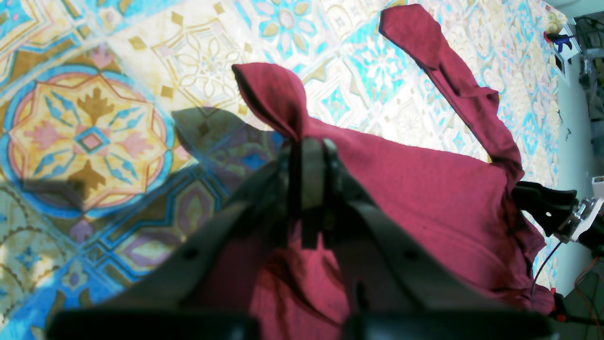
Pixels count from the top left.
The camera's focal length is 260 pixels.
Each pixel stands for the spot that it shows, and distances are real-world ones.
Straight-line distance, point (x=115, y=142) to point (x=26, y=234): 65 millimeters.
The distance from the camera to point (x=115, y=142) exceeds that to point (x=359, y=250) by 78 millimeters.
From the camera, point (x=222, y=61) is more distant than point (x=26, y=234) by 60 millimeters.
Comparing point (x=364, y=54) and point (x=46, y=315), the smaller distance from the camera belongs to point (x=46, y=315).
